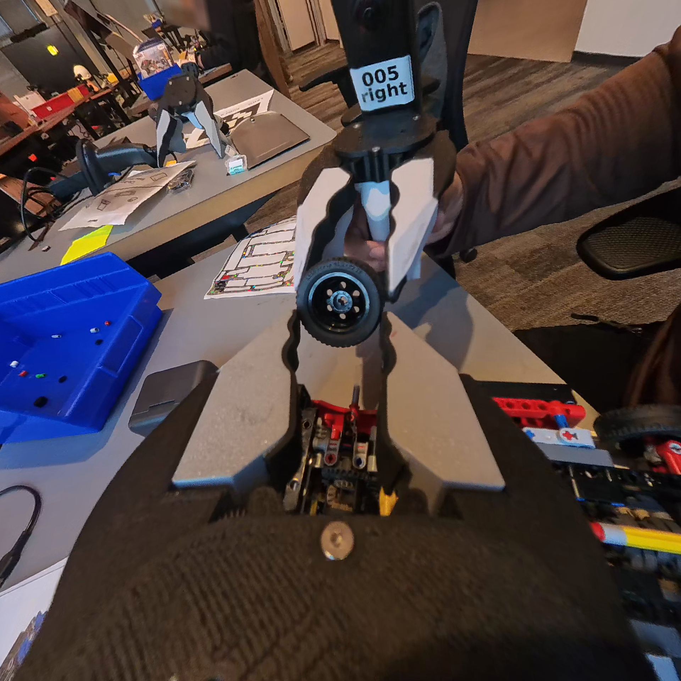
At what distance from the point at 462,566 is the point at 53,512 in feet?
1.314

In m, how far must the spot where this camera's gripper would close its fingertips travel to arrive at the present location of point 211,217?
0.418

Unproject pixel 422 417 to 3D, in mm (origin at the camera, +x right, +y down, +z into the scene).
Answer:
(22, 21, 78)

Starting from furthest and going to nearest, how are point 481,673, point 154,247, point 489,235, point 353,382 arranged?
1. point 154,247
2. point 489,235
3. point 353,382
4. point 481,673

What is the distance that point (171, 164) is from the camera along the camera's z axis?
579 mm

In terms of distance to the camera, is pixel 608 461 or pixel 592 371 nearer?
pixel 608 461

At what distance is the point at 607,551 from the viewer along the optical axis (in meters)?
0.125

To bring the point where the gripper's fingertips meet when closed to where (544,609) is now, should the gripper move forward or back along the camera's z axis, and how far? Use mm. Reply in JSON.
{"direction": "back", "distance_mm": 110}

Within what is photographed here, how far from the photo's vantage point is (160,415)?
0.824 ft

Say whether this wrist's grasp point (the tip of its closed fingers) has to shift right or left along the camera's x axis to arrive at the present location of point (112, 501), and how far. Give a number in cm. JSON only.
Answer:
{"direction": "left", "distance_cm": 4.7}

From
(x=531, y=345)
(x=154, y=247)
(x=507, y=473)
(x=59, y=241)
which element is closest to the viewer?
(x=507, y=473)

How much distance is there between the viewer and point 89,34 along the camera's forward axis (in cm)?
254.0

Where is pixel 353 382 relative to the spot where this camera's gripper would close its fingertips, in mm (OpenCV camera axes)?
(13, 55, 119)

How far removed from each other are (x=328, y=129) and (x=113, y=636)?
589mm

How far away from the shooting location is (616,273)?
273 mm

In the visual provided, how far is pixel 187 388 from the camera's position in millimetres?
260

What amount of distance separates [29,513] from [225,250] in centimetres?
40.5

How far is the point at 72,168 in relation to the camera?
0.782 meters

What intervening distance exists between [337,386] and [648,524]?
0.206 meters

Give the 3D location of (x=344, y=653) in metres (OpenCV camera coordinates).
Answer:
(0.001, 0.042, 0.039)

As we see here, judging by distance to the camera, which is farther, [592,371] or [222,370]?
[592,371]

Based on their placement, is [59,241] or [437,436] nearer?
[437,436]

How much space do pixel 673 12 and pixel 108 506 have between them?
299.6 centimetres

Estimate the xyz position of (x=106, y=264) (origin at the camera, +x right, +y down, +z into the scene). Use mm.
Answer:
(-308, -100, 377)

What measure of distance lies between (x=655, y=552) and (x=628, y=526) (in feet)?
0.039

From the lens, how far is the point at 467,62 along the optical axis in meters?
2.783

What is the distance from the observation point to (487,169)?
27.1cm
